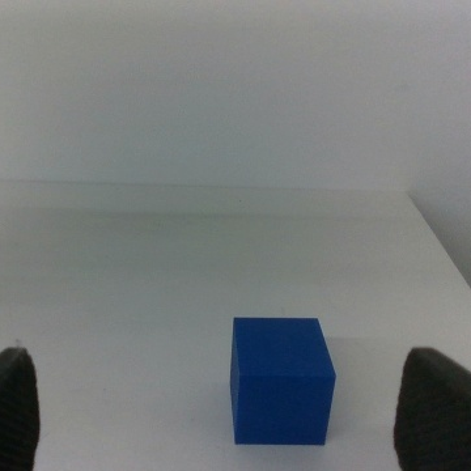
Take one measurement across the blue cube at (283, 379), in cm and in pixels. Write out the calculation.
Actual size ~ 6.8 cm
Edge pixels: (283, 318), (283, 444)
Apparent size = 444 - 318 = 126 px
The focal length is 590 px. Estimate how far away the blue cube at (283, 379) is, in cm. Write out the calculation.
Distance = focal length * actual size / apparent size = 590 * 6.8 / 126 = 31.8 cm
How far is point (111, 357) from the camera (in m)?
0.393
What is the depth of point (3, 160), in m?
0.642
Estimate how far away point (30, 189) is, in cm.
63.6
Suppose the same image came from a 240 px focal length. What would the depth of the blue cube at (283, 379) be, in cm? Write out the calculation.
Distance = focal length * actual size / apparent size = 240 * 6.8 / 126 = 13.0 cm
